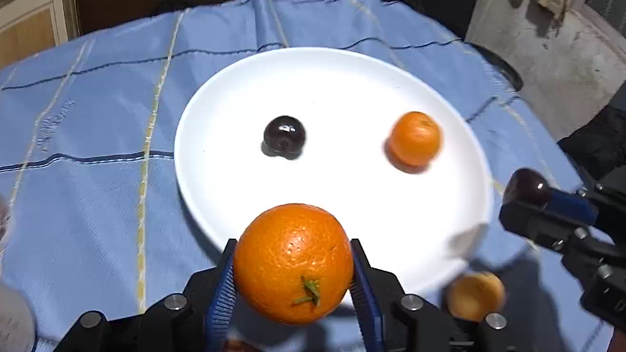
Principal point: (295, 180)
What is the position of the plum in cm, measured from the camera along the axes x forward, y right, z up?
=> 11.7, 12.4, -0.7
